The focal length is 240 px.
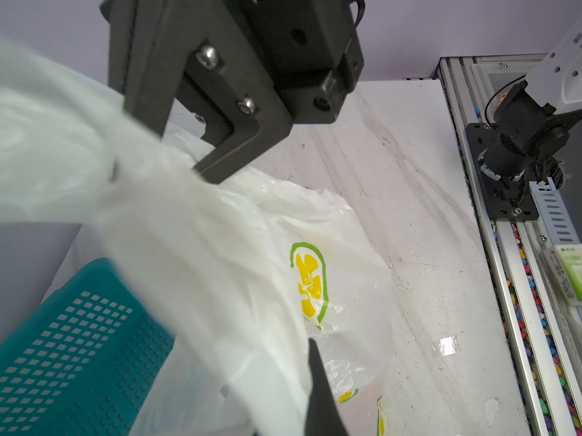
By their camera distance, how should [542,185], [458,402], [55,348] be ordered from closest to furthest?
1. [458,402]
2. [55,348]
3. [542,185]

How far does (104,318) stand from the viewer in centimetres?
35.5

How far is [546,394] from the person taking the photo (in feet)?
0.942

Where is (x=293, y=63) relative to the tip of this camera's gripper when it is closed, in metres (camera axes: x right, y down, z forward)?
(-0.003, -0.108, 0.004)

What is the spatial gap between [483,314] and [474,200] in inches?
7.32

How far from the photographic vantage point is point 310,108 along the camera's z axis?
10.6 centimetres

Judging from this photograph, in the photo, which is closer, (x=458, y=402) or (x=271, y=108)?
(x=271, y=108)

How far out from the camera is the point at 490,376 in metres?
0.301

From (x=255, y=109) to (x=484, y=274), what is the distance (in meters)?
0.413

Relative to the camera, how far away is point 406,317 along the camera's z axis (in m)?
0.342

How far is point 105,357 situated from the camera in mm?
367

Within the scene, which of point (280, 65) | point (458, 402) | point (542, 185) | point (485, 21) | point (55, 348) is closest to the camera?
point (280, 65)

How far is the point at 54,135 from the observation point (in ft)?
0.195

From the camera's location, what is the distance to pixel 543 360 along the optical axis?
302 mm

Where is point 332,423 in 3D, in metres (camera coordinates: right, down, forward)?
(0.010, 0.046, 0.059)

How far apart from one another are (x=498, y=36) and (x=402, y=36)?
0.693ft

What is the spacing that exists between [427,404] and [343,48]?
0.376m

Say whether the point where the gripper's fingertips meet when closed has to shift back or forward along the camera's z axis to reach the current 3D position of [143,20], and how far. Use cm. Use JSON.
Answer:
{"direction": "back", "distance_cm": 1.7}

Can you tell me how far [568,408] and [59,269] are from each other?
2.511 feet

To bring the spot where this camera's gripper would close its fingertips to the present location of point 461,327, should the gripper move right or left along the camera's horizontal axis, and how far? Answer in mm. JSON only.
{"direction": "right", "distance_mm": 232}

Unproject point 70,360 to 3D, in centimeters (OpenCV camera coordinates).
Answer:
(-28.8, 17.6, 34.0)

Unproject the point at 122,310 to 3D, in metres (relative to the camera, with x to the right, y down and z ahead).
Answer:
(-0.242, 0.125, 0.370)

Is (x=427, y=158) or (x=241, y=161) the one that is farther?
(x=427, y=158)

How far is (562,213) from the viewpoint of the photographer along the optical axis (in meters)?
0.374

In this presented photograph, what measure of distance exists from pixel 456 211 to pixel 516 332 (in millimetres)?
178

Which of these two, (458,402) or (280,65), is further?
(458,402)

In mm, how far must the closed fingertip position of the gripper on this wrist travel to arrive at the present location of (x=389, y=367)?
290
